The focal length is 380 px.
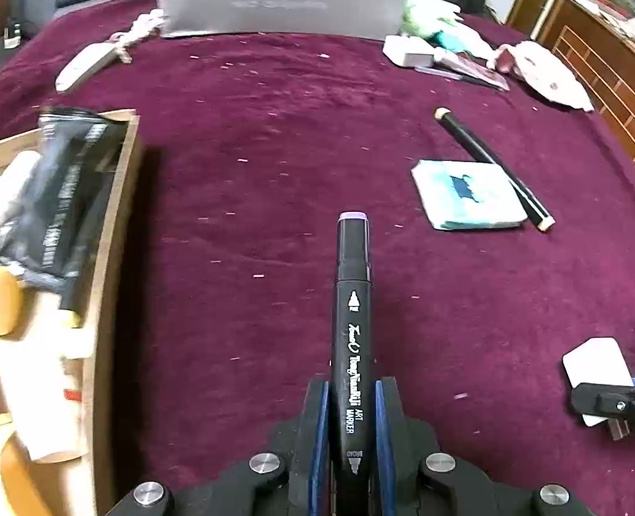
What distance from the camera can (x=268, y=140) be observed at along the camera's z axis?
0.281 meters

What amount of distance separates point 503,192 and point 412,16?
0.356 metres

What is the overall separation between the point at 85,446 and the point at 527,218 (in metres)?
0.326

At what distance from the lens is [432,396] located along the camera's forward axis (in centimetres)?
18.6

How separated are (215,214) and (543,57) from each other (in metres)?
0.478

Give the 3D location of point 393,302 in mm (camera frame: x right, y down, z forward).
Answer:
(44, 26, 215)

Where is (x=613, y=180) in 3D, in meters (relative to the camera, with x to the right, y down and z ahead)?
(0.339, -0.101, 0.333)

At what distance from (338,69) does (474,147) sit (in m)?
0.165

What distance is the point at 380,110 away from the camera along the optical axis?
0.323 m

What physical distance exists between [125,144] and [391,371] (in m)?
0.219

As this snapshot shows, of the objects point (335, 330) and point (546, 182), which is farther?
point (546, 182)

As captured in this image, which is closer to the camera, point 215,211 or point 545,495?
point 545,495

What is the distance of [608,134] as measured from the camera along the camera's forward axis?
38.6 cm

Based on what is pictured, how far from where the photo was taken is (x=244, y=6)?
1.162ft

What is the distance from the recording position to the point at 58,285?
183 mm

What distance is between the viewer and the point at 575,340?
0.700 feet

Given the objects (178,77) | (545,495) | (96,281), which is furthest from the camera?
(178,77)

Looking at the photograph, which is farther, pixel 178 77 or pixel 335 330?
pixel 178 77

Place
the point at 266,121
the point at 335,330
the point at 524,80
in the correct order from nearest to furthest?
the point at 335,330 → the point at 266,121 → the point at 524,80

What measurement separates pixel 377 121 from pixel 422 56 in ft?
0.454

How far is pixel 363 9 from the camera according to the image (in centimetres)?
36.9

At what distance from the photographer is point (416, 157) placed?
291 millimetres

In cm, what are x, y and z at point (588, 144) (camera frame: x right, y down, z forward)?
(32.9, -15.1, 36.5)
